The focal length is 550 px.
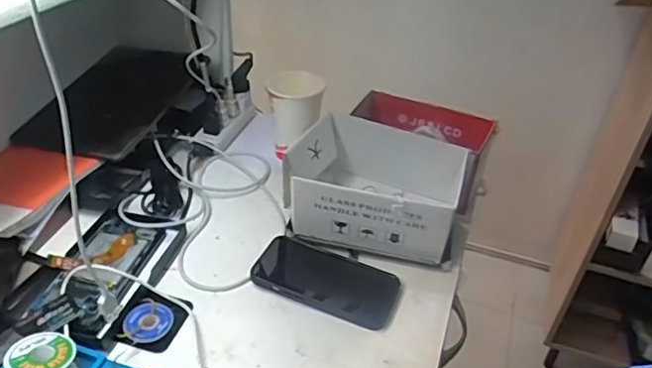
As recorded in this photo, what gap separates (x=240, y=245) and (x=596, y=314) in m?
1.02

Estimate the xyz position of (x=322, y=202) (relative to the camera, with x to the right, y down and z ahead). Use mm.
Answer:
(-4, 21, 600)

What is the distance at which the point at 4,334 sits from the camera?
50.0 cm

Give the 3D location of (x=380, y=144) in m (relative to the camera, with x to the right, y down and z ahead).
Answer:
(0.065, -0.047, 0.659)

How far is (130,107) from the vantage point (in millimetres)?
759

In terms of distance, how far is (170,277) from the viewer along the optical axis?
0.58 metres

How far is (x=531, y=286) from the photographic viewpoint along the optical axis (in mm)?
1602

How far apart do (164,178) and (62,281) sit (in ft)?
0.63

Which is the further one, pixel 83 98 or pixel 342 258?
pixel 83 98

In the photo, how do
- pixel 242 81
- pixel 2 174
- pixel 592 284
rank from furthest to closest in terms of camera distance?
pixel 592 284 > pixel 242 81 > pixel 2 174

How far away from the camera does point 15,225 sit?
57.0 cm

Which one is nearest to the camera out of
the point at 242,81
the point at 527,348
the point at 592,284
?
the point at 242,81

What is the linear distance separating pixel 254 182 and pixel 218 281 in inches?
7.27

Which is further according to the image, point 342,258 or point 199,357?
point 342,258

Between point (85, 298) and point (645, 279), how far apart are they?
3.614 feet

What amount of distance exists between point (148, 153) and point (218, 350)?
0.33m

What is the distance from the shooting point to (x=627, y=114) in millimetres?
1130

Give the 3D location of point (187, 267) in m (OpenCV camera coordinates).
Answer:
(-0.152, 0.092, 0.603)

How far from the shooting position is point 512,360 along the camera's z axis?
1.51 m

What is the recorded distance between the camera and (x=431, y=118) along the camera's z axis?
74.5 cm

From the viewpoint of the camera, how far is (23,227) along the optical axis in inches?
22.75

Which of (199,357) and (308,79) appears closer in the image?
(199,357)

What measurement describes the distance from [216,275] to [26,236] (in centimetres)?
20.8
